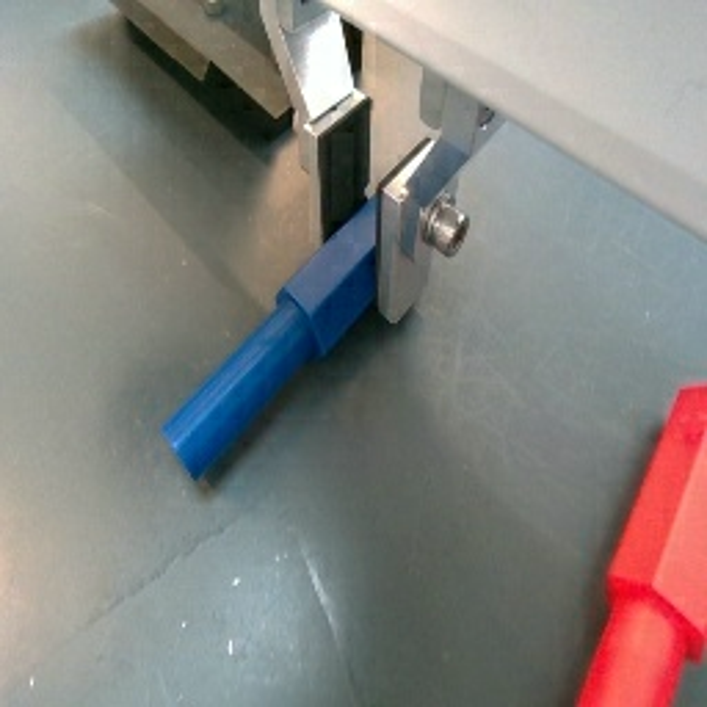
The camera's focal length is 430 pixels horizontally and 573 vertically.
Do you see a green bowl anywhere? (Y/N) N.
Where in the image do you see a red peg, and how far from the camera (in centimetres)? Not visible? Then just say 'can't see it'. x=650, y=570, 10.1cm
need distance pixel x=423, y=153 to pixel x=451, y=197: Roughly 1.4cm.
